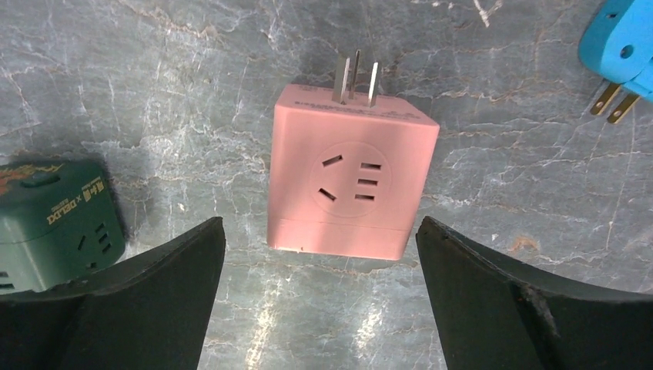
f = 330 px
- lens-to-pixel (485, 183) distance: 19.2 cm.
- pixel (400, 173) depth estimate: 12.4 cm.
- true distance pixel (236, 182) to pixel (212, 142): 2.6 cm.
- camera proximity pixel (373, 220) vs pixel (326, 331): Pixel (373, 220).
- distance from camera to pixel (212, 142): 17.7 cm.
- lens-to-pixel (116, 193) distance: 18.8 cm.
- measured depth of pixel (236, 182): 18.7 cm.
